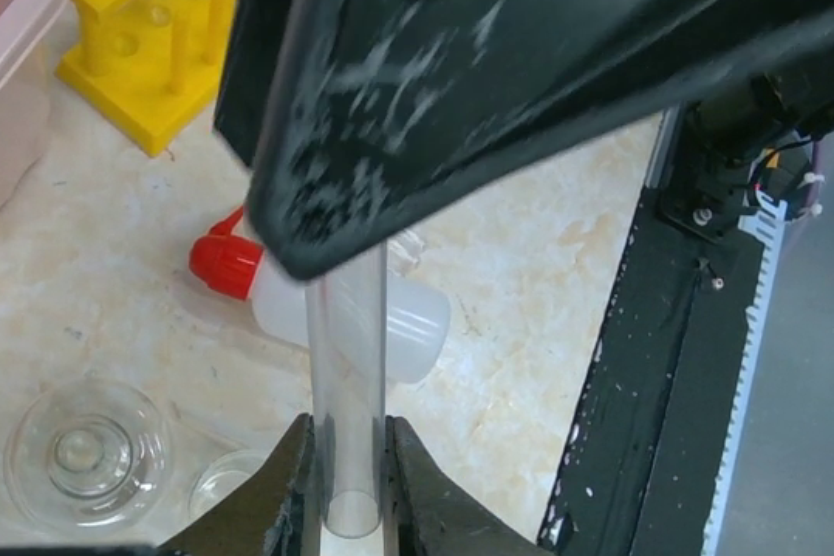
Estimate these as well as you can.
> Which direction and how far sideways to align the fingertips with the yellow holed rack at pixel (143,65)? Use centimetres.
Left 12.9 cm
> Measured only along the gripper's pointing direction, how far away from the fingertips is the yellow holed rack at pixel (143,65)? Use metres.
0.314 m
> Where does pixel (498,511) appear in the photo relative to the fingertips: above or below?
Below
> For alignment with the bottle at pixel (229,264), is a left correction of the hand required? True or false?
True
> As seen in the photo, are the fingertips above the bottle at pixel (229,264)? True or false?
False
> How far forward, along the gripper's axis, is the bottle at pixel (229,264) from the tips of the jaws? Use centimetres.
19.1 cm
